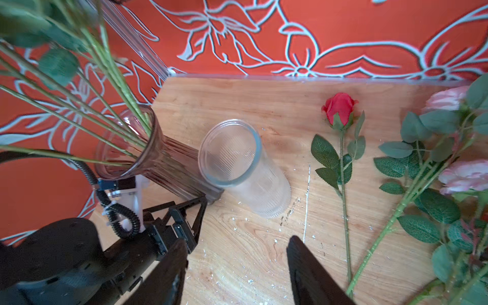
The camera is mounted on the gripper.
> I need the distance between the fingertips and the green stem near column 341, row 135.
Approximately 30.6 centimeters
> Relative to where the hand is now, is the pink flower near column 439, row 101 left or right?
Right
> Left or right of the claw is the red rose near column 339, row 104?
Right
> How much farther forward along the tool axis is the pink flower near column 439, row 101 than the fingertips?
Approximately 19.2 centimeters
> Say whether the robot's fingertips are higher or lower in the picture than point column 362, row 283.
Higher
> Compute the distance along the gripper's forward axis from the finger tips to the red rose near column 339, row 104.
Approximately 24.0 centimeters
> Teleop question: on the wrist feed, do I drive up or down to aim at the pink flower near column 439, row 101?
Up
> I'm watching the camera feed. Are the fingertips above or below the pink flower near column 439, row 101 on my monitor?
Below
